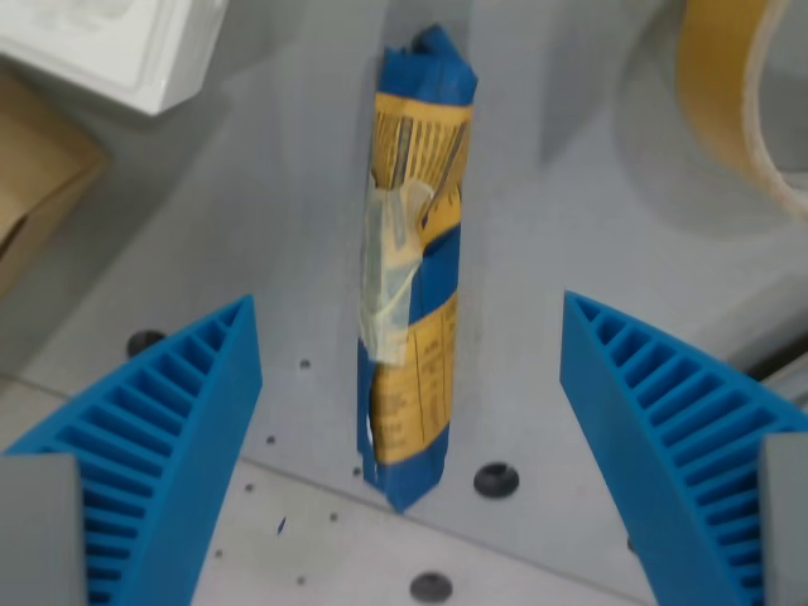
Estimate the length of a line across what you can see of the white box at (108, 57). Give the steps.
True span ~ 5.5 cm
Opposite edges: (11, 57), (210, 57)
Span in pixels = 210 - 11 = 199 px
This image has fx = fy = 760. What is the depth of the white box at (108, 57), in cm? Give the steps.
Depth = focal length * true span / span in pixels = 760 * 5.5 / 199 = 21.0 cm
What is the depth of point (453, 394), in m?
0.287
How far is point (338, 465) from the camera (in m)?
0.300
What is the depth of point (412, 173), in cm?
21.6
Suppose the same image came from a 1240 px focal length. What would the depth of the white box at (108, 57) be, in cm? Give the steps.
Depth = focal length * true span / span in pixels = 1240 * 5.5 / 199 = 34.3 cm
